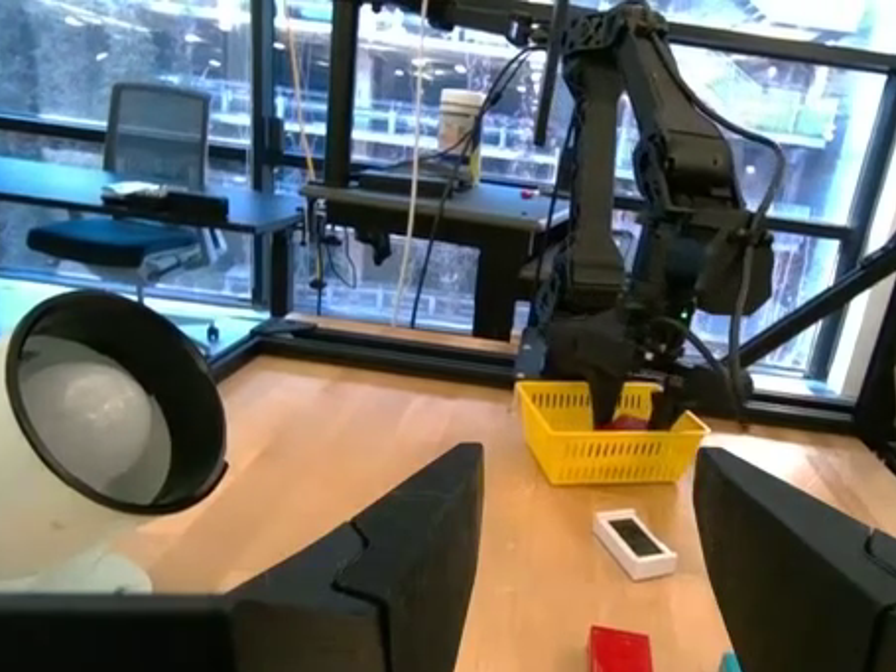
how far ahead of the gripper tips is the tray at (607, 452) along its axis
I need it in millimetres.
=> 378 millimetres
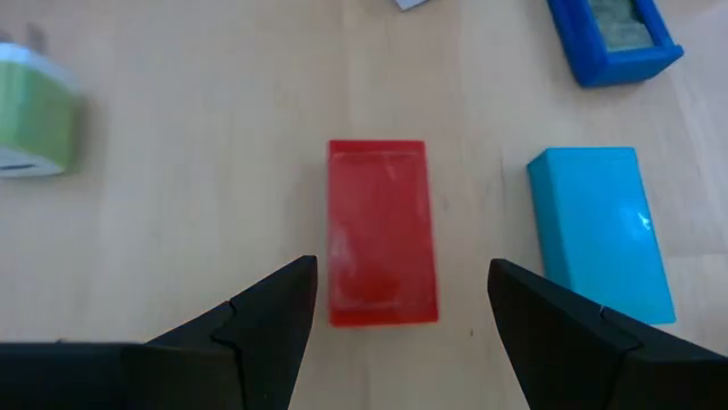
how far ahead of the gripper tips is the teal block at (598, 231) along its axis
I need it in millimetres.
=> 16 millimetres
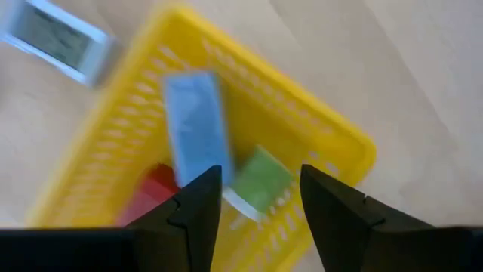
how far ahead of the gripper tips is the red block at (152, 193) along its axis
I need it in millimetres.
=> 17 millimetres
